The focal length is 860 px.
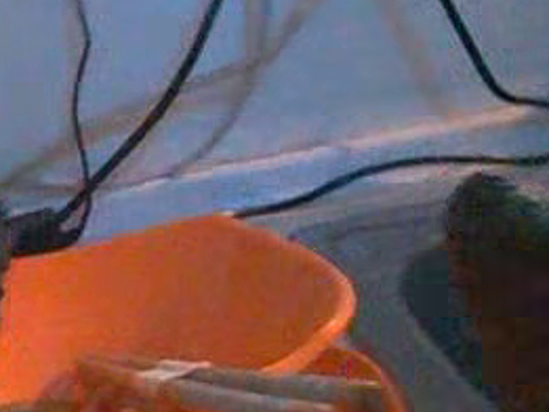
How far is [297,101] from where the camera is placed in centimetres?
58.7

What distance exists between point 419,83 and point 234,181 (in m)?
0.144

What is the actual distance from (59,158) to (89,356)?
0.271 m

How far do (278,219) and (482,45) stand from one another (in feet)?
0.608

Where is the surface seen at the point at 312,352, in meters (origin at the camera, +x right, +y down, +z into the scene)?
(0.009, 0.038, 0.224)

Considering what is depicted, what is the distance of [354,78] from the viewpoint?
0.588 m

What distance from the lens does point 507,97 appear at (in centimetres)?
53.3

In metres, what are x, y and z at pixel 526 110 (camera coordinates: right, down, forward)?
(0.168, -0.066, 0.599)

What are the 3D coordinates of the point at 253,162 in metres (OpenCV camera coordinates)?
(-0.017, -0.030, 0.590)

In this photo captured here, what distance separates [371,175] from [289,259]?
0.978ft

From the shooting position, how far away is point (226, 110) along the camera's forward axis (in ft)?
1.902

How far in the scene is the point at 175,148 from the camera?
58.3 cm

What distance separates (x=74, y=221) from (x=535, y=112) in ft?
1.053

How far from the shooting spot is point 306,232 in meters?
0.523

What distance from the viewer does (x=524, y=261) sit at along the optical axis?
8.9 cm

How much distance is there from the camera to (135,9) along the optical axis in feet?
1.786

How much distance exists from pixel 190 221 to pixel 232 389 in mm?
190

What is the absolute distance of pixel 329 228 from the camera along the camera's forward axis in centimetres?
52.2
